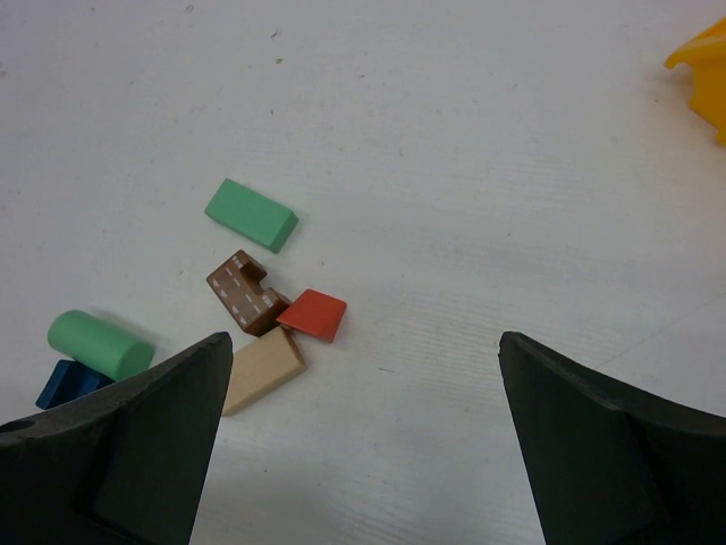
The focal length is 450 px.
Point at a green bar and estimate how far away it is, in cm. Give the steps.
Location: (235, 207)
Edge pixels: (215, 195), (289, 234)
Size in the image = sqrt((289 - 215)**2 + (234 - 195)**2) = 84 px
True size ~ 5.7 cm
Depth = focal length * true size / size in the image = 450 * 5.7 / 84 = 30.5 cm
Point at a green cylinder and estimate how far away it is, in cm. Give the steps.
Location: (107, 349)
Edge pixels: (89, 367), (111, 323)
Size in the image = sqrt((111 - 89)**2 + (367 - 323)**2) = 49 px
True size ~ 2.8 cm
Depth = focal length * true size / size in the image = 450 * 2.8 / 49 = 25.7 cm
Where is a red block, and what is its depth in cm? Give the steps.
Location: (315, 312)
Edge pixels: (291, 304), (339, 323)
Size in the image = sqrt((339 - 291)**2 + (323 - 304)**2) = 52 px
True size ~ 3.1 cm
Depth = focal length * true size / size in the image = 450 * 3.1 / 52 = 26.8 cm
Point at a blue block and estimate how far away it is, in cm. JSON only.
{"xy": [72, 380], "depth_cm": 26.5}
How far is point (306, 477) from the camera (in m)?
0.254
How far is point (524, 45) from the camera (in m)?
0.299
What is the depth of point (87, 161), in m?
0.332
